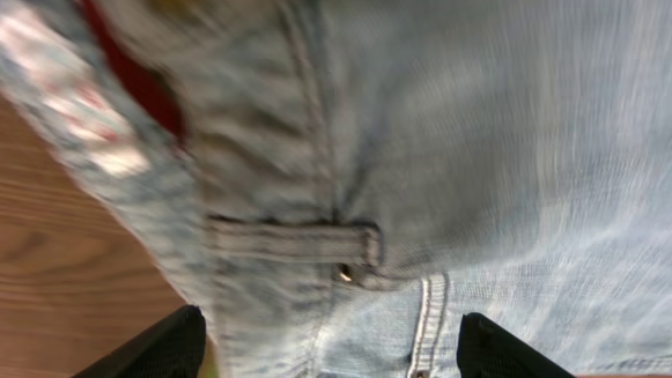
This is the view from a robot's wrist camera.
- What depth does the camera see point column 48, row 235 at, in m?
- Roughly 0.151 m from the viewpoint.
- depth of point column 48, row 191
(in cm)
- 13.7 cm or so.
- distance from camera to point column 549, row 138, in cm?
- 13.5 cm from the camera.
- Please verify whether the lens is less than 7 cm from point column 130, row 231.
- No
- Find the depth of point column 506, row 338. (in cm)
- Approximately 7.6 cm.
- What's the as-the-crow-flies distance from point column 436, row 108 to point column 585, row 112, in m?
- Best guess: 0.053 m.
